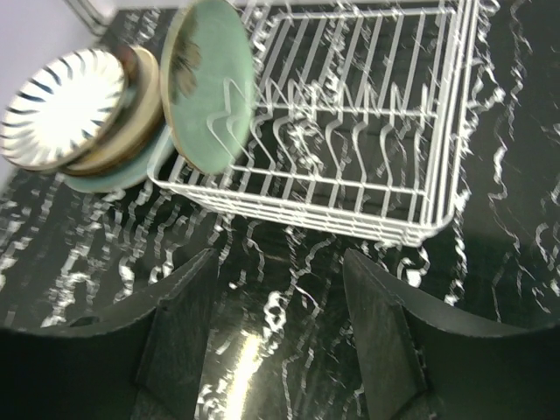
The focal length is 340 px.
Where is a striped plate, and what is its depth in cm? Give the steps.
Position in the image: (68, 104)
Opposite edges: (13, 163), (113, 56)
Size in the image = √((113 - 13)² + (163 - 56)²) = 146 px
Actual size ≈ 19.8 cm
Distance from the camera = focal length × actual size / size in the image = 340 × 19.8 / 146 = 46.1 cm
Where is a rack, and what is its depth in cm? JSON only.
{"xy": [353, 152], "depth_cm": 45.6}
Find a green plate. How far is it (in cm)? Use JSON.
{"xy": [206, 59], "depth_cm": 39.2}
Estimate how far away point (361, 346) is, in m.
0.120
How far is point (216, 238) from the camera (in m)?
0.452
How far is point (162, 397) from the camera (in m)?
0.082
